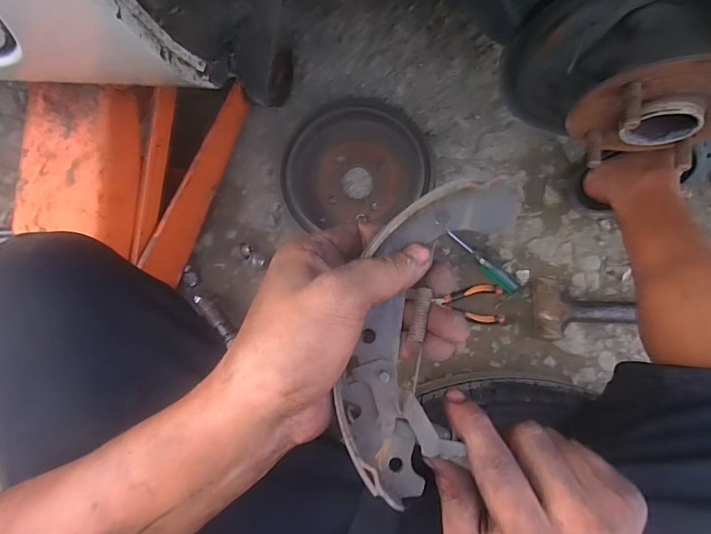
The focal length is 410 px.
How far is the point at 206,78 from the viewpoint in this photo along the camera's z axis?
316 millimetres

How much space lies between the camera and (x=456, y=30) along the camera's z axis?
694 millimetres

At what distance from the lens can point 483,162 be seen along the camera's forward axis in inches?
26.70

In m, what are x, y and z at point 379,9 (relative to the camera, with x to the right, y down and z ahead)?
(0.041, -0.442, 0.708)

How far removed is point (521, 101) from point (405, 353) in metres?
0.304

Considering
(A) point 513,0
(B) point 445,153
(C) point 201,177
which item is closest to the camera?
(A) point 513,0

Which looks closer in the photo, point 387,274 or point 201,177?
point 387,274

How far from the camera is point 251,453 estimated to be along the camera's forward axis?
181 mm

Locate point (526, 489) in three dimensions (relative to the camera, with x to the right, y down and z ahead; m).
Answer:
(0.078, 0.102, 0.188)

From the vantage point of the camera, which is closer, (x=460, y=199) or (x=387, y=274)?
(x=387, y=274)

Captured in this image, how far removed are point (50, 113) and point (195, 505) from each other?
477 millimetres

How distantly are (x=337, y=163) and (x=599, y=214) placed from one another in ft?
1.408

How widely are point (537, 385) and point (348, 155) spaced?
429 millimetres

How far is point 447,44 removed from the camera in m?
0.695

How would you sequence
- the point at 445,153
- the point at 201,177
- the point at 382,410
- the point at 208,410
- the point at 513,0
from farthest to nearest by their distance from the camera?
the point at 445,153, the point at 201,177, the point at 513,0, the point at 382,410, the point at 208,410

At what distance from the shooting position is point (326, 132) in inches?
25.51

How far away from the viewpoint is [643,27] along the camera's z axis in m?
0.307

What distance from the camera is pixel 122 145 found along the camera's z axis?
487mm

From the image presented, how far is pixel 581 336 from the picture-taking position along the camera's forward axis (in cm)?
63.1

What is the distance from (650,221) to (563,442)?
1.290ft

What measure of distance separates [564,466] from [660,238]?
0.388m

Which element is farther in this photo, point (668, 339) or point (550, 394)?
point (550, 394)

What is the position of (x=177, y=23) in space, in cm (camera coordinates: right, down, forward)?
(-15.7, -21.5, 36.4)
